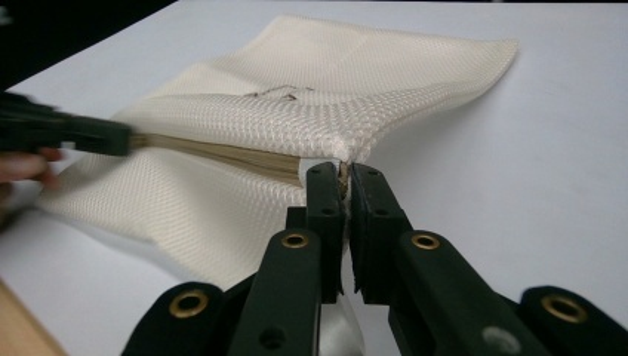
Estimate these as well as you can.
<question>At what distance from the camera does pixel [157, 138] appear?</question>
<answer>9.4 inches</answer>
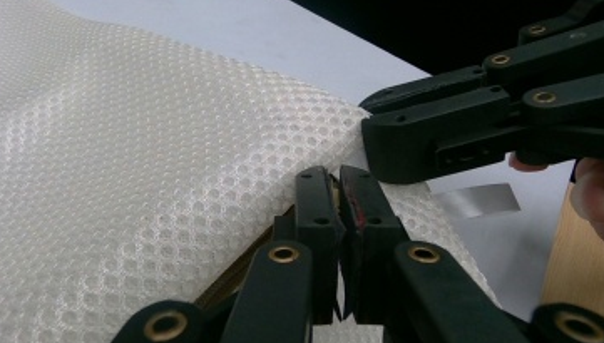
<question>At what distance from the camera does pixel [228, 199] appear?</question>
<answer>3.9 inches</answer>
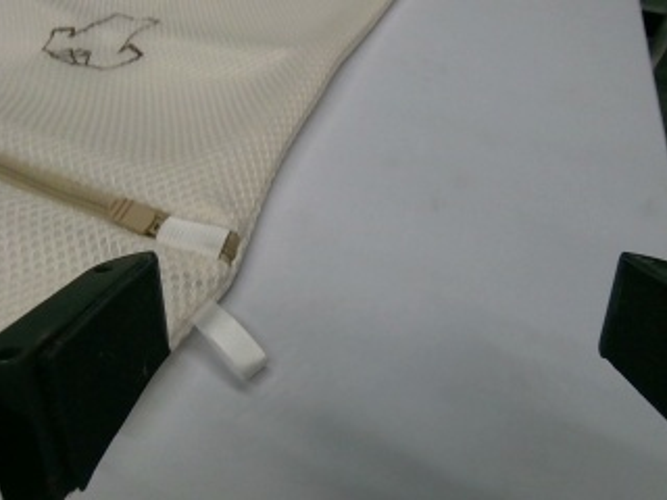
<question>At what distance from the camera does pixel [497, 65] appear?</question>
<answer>10.4 inches</answer>
